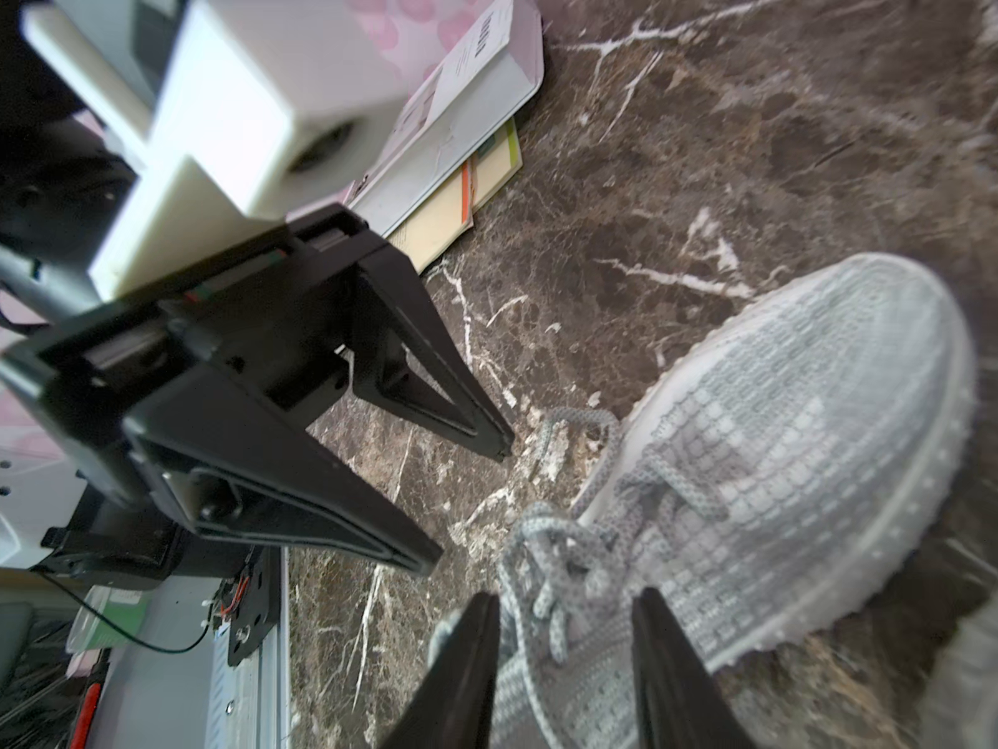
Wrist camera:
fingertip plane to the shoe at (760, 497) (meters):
0.032
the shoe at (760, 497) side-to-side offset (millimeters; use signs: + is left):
-57
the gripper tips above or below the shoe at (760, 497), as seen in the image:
below
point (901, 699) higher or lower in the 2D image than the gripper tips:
lower
